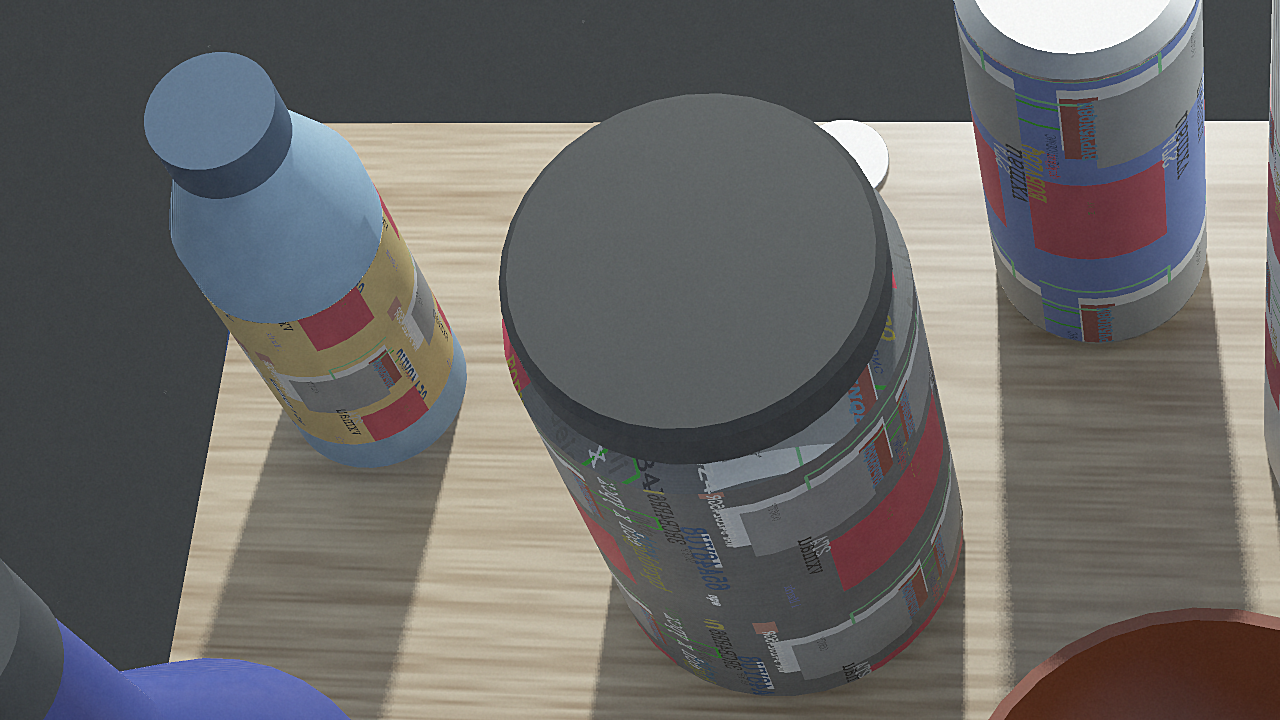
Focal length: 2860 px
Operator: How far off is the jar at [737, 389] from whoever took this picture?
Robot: Close to 0.563m.
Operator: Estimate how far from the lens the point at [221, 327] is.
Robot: Somewhere near 1.669m.
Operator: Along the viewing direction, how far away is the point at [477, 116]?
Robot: I'd say 1.700m.
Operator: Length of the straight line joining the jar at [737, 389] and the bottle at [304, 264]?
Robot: Best guess: 0.132m.
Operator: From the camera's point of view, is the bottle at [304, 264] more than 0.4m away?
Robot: yes
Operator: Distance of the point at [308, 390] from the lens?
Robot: About 0.699m from the camera.
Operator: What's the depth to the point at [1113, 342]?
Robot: Depth: 0.712m.
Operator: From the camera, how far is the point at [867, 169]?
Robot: That's 0.749m.
